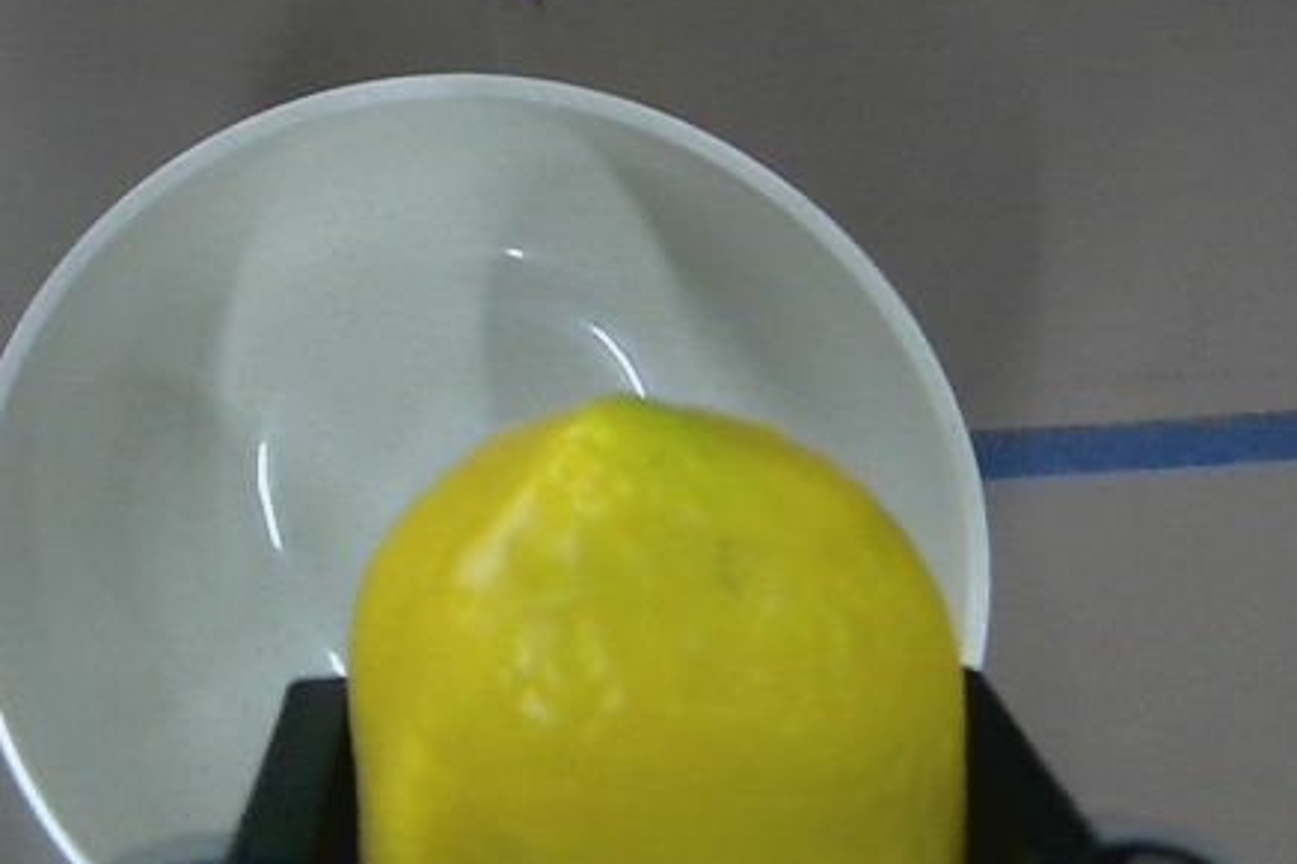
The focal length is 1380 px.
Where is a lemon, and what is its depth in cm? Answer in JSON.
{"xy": [657, 693], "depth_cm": 12.5}
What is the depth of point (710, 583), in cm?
13.0
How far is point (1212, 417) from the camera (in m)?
0.265
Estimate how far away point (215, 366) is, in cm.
26.1
